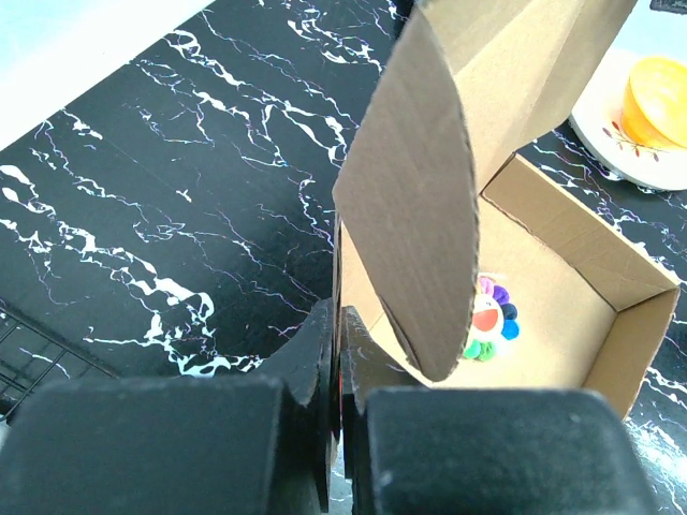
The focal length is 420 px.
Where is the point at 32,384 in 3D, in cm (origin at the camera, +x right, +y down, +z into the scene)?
(-21.0, 8.3, 27.8)

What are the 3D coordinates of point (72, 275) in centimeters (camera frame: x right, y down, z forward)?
(-20.3, 1.0, 30.9)

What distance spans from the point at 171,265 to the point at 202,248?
2.7 centimetres

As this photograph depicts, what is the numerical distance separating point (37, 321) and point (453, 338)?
32.3 cm

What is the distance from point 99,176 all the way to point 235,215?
11.4 cm

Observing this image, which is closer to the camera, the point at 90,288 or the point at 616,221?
the point at 90,288

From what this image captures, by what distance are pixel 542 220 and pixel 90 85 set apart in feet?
1.414

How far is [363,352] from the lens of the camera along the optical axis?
0.322ft

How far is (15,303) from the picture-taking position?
0.295 m

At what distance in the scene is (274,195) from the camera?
37.1cm

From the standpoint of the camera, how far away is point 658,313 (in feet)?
1.164

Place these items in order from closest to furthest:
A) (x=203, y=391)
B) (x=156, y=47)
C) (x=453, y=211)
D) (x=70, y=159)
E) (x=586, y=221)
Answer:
(x=203, y=391) < (x=453, y=211) < (x=70, y=159) < (x=586, y=221) < (x=156, y=47)

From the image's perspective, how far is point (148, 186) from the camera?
0.348 meters

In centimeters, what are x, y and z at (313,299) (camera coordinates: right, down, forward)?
(-2.6, 3.2, 34.6)

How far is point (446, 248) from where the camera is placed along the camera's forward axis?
7.1 cm

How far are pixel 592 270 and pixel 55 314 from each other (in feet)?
1.493

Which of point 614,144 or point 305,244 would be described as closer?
point 305,244

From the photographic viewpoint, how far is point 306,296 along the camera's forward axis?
345 millimetres

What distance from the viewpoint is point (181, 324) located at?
1.033 ft

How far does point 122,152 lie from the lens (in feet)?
1.160

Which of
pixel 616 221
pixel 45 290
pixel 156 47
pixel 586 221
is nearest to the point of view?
pixel 45 290

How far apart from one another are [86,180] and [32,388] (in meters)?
0.163

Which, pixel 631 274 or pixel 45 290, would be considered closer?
pixel 45 290
